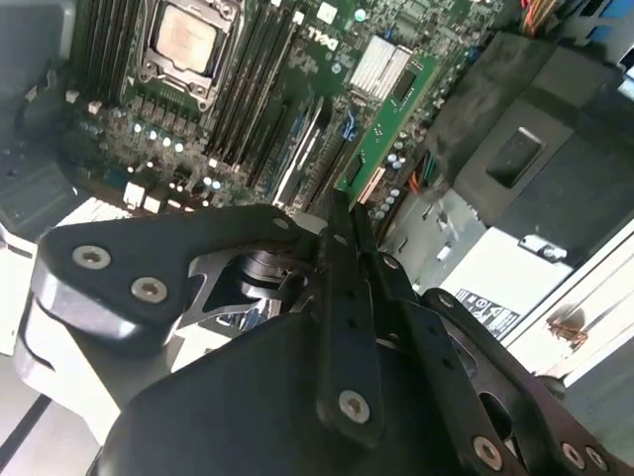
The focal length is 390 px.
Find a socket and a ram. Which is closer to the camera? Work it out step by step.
Socket: at (189, 41), depth ≈ 32.2 cm
Ram: at (391, 119), depth ≈ 16.4 cm
Depths: 16.4 < 32.2
Closer to the camera: ram
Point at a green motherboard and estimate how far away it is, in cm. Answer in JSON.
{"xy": [130, 130], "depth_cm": 37.2}
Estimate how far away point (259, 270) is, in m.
0.114
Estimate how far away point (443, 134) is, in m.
0.299
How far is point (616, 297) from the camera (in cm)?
45.2
